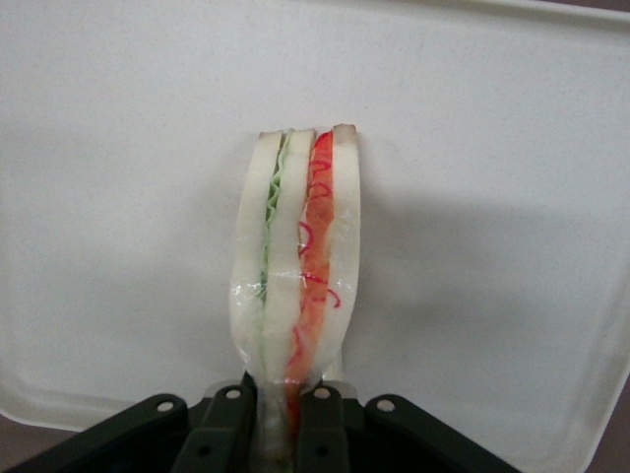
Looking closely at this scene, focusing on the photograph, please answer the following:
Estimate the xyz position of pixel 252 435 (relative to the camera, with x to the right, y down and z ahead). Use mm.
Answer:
(-21, 61, 120)

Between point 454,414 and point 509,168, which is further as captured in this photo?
point 454,414

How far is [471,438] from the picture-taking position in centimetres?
24.0

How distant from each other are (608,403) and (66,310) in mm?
327

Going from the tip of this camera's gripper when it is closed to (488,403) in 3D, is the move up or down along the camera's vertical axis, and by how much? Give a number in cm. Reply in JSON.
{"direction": "down", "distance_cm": 4.6}

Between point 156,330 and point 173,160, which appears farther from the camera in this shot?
point 156,330

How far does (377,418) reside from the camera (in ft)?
0.343

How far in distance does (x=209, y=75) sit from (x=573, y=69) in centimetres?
17.3

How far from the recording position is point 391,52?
179mm

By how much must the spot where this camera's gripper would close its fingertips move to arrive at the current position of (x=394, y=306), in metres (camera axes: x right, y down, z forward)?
(0.055, -0.015, 0.053)

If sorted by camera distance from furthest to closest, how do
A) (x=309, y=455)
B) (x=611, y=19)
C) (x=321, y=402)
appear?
(x=611, y=19), (x=321, y=402), (x=309, y=455)

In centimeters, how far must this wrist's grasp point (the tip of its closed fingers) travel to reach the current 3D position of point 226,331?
7.5

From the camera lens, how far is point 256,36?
7.09 inches

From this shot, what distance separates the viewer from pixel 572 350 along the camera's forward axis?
0.717 feet

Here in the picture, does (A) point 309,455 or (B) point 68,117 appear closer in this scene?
(A) point 309,455

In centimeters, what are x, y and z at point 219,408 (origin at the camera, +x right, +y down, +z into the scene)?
(-2.9, 4.8, 11.0)

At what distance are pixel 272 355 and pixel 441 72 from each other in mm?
149

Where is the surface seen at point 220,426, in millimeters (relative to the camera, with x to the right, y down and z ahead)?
(-25, 48, 99)

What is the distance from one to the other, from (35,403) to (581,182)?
34.7 cm

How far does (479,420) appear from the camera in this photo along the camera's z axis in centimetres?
23.5

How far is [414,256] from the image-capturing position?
0.679 feet

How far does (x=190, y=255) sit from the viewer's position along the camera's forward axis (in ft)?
0.700

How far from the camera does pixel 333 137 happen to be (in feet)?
0.592

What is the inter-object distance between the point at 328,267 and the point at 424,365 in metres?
0.123

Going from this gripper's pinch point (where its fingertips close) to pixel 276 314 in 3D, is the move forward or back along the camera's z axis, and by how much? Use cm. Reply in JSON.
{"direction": "back", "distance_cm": 3.2}

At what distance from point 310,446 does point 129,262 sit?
17.0 cm

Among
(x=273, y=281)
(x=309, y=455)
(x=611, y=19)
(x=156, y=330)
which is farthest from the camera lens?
(x=156, y=330)
